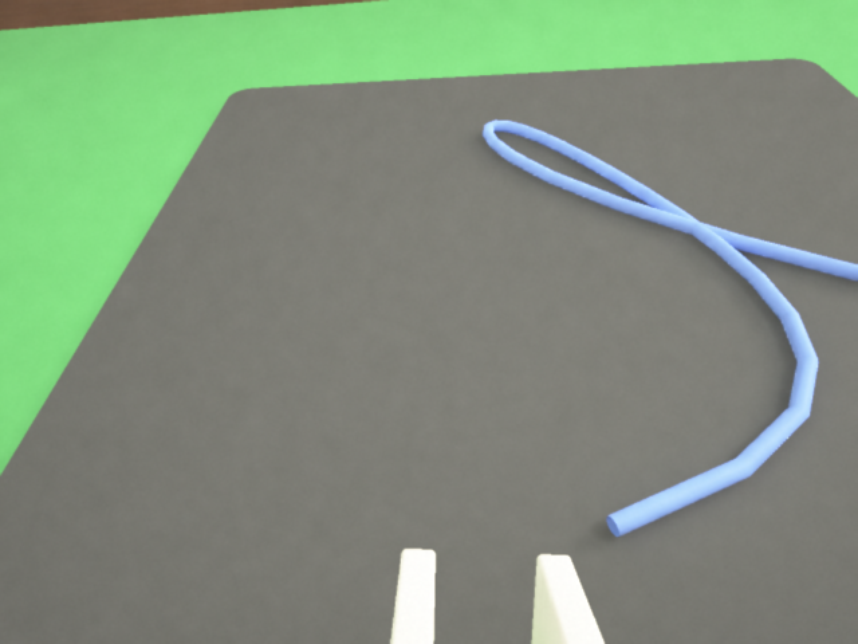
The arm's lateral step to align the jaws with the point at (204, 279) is 10.5 centimeters left.
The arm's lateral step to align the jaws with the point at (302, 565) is 4.4 centimeters left.
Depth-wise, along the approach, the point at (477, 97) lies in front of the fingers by 26.5 centimeters.
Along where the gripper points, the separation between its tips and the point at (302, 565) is 4.3 centimeters.
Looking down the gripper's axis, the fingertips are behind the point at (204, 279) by 13.9 centimeters.
